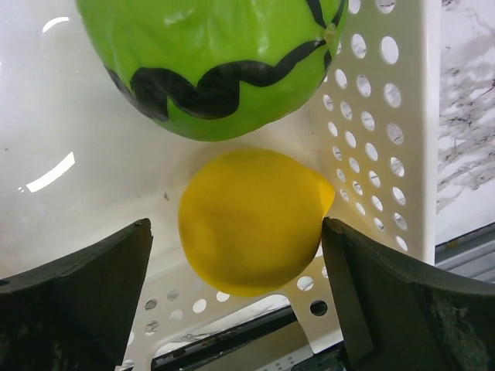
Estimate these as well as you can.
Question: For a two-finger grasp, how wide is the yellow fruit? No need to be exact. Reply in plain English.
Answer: Somewhere near 7 centimeters.

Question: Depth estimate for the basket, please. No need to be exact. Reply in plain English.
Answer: I'd say 13 centimeters.

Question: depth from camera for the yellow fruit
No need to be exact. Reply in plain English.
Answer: 13 centimeters or so.

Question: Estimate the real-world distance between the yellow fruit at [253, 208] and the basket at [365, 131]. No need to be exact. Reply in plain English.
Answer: I get 6 centimeters.

